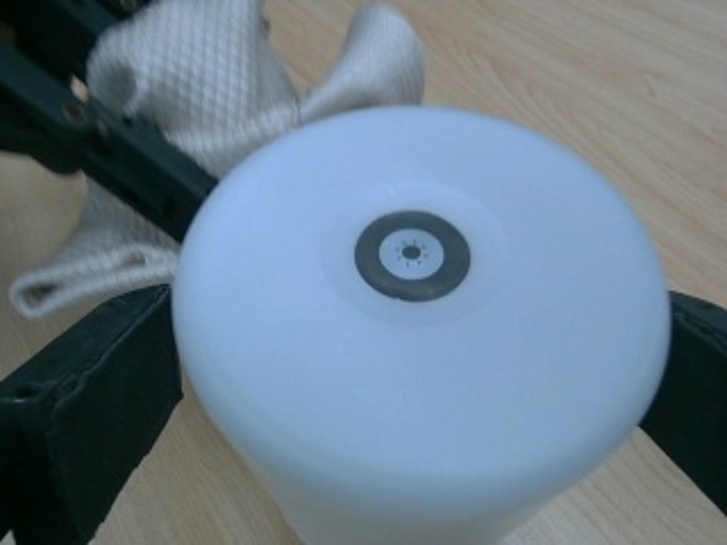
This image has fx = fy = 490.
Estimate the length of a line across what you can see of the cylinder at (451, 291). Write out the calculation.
True span ≈ 6.5 cm
Opposite edges: (238, 451), (602, 180)
Span in the image = sqrt((602 - 238)^2 + (451 - 180)^2) = 454 px
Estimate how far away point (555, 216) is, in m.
0.072
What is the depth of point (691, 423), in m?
0.073
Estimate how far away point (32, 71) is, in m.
0.113
